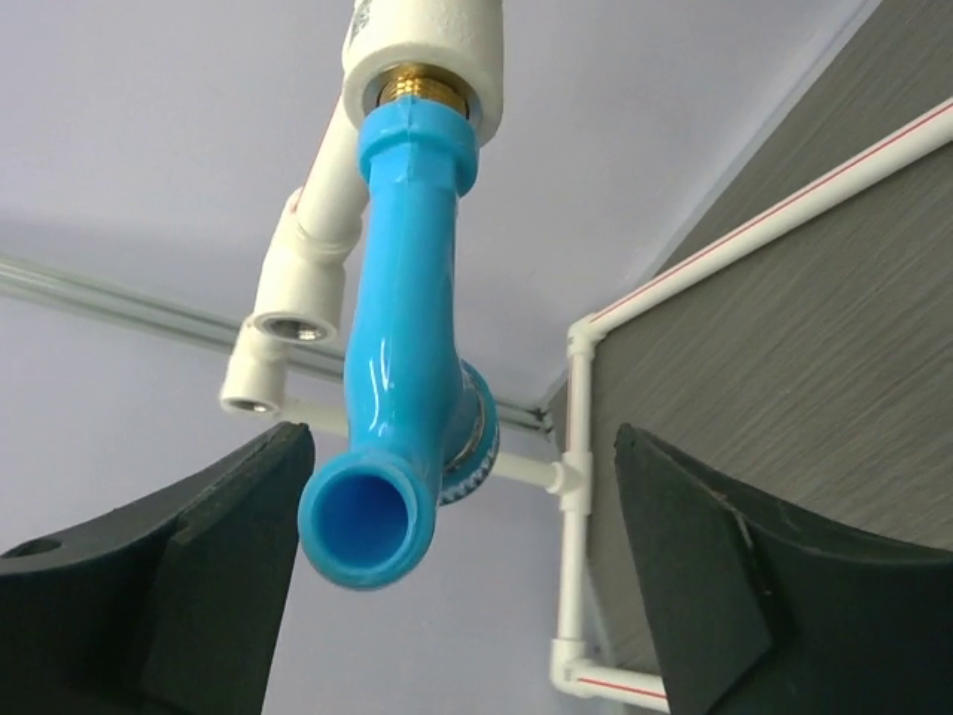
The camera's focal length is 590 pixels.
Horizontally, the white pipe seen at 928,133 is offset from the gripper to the right.
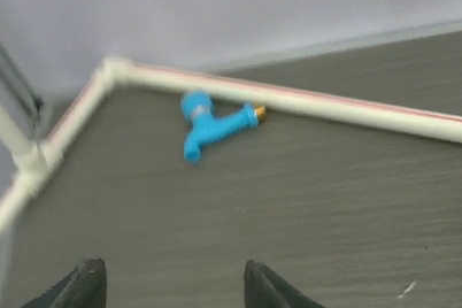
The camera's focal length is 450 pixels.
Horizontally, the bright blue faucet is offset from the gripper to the right.
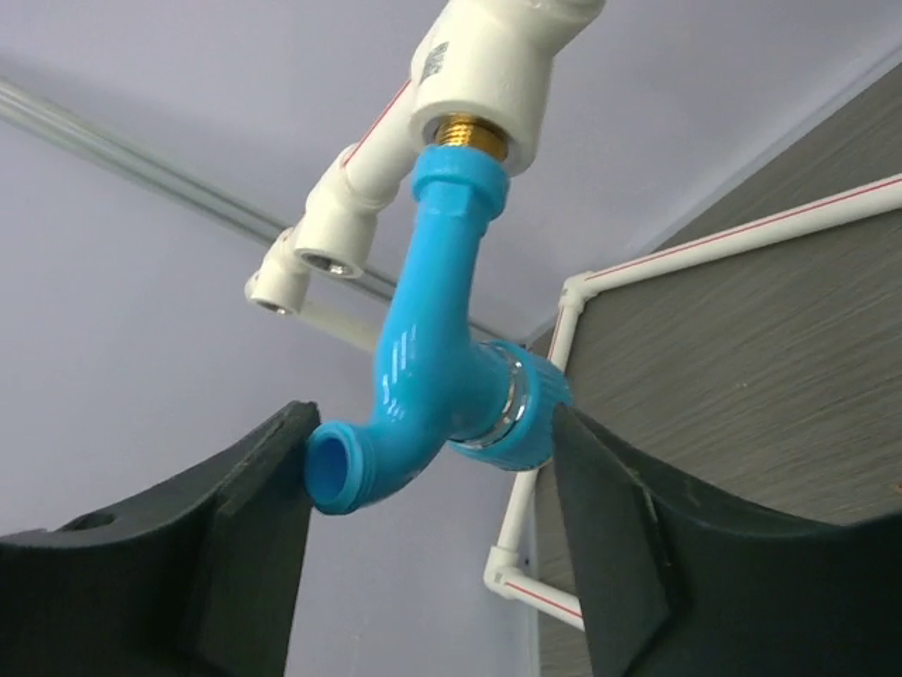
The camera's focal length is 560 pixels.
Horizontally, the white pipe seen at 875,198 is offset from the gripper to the right.
